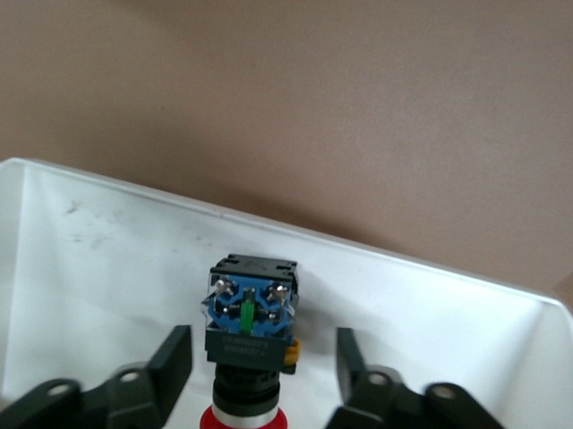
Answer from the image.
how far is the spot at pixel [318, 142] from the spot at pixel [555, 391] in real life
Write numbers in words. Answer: Twenty-one centimetres
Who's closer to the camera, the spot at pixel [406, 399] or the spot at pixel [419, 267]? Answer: The spot at pixel [406, 399]
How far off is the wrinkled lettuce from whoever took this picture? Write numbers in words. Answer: Not found
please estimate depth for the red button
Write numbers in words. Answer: Fifteen centimetres
